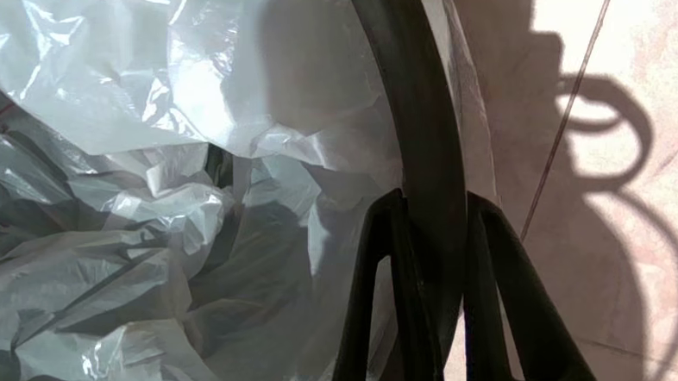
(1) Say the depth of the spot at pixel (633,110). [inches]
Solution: 13.4
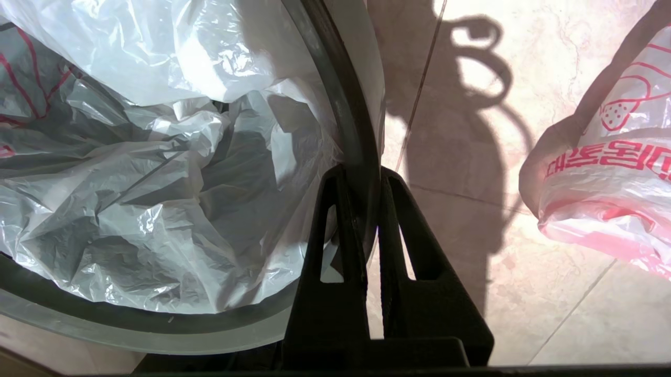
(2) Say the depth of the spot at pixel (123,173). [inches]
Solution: 7.9
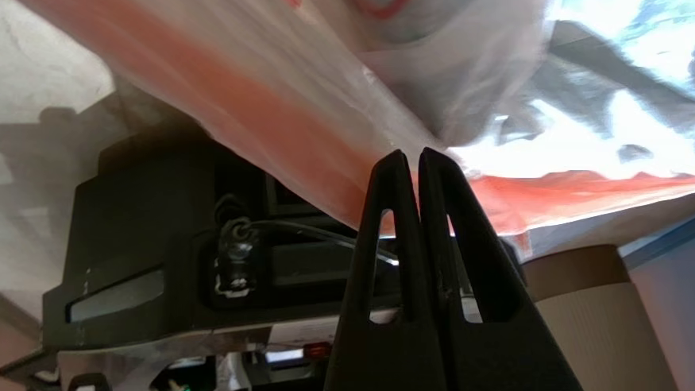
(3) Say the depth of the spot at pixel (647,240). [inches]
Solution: 49.4
